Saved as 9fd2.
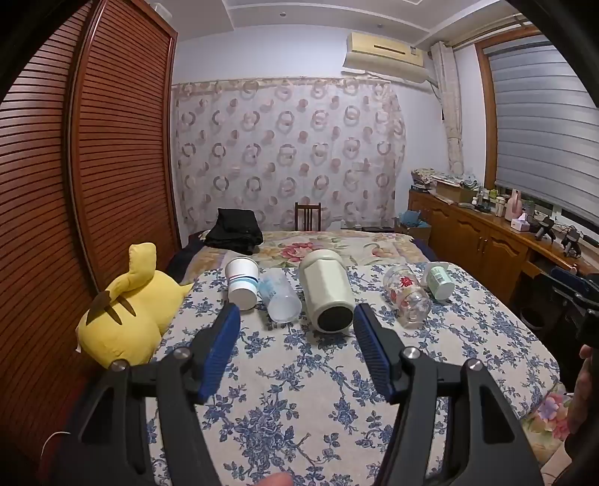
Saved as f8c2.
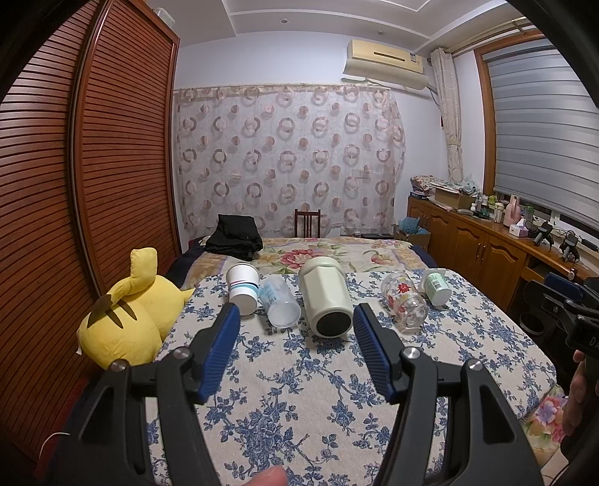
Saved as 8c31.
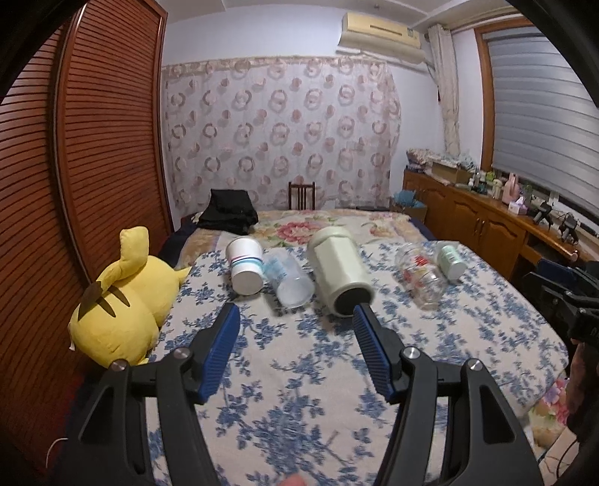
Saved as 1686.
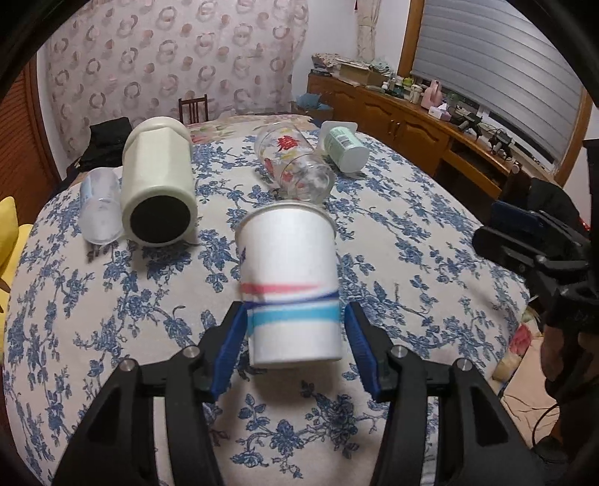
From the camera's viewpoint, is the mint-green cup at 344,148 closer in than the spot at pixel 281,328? no
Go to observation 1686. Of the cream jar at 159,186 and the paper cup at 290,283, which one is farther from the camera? the cream jar
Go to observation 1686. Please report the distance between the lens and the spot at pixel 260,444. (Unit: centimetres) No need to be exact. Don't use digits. ten centimetres
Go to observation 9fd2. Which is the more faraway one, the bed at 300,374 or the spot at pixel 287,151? the spot at pixel 287,151
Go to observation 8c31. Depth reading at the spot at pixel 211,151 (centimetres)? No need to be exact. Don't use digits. one hundred eighty-eight centimetres
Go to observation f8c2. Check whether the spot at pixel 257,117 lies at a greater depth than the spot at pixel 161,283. yes
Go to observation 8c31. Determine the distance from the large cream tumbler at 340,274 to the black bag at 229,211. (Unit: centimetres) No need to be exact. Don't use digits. one hundred six centimetres
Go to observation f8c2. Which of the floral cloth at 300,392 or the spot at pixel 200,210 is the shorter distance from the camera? the floral cloth at 300,392
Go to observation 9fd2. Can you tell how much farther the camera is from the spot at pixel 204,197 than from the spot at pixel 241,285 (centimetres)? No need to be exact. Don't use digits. one hundred seventy-two centimetres
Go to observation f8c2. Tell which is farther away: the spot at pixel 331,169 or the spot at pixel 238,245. the spot at pixel 331,169
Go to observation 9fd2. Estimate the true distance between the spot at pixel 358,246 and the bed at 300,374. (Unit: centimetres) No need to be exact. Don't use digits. one hundred seventeen centimetres
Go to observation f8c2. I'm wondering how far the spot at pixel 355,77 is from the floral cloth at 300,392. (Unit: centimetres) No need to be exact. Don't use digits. two hundred forty-eight centimetres
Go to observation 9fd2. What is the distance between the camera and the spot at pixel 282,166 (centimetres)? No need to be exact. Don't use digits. two hundred five centimetres
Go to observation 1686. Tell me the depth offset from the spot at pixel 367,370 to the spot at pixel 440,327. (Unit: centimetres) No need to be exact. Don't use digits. nine centimetres
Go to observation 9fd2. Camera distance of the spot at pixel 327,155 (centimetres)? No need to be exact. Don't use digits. two hundred four centimetres
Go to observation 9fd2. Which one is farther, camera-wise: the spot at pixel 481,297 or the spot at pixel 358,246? the spot at pixel 358,246
